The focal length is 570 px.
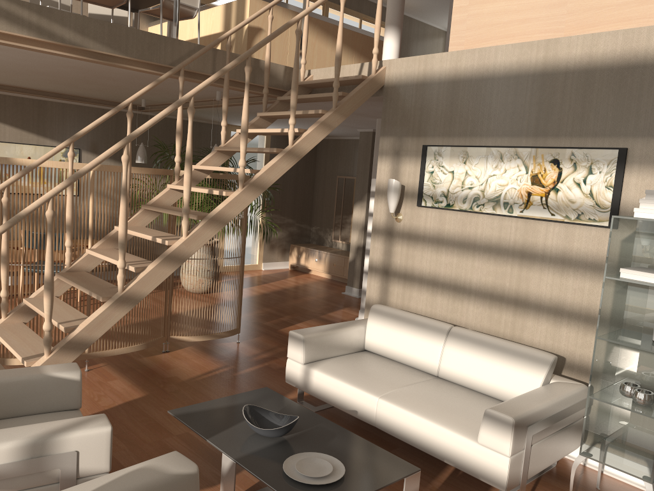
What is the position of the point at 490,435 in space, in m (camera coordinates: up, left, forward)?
(-0.96, -0.83, 2.88)

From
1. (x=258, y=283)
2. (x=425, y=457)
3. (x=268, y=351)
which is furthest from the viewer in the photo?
(x=258, y=283)

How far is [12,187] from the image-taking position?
13.4 ft

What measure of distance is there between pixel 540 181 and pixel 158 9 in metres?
3.91

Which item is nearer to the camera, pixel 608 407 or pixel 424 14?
pixel 608 407

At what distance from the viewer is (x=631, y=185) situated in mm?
3394

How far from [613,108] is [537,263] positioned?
1.08 meters

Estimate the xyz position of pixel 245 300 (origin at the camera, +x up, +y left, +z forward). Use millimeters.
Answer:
(-720, 1073, 7463)

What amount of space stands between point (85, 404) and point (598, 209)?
3.62 m

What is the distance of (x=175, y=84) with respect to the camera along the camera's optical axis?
5.65 metres

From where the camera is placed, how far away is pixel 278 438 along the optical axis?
9.78ft

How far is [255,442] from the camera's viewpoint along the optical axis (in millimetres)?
2917

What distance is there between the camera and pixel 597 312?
3558 millimetres

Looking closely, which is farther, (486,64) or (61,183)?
(486,64)

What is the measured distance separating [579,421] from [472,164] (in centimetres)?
188

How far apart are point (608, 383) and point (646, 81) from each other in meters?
1.77

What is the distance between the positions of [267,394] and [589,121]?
2654 mm

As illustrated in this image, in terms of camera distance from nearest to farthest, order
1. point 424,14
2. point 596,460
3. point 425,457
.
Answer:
point 596,460 < point 425,457 < point 424,14

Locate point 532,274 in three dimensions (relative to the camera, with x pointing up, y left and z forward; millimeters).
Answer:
(-199, -1403, 3870)

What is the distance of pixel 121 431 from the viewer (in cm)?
355

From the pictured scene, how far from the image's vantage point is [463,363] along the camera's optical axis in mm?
3712

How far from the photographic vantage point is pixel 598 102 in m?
3.53

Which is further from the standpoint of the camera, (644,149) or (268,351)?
(268,351)
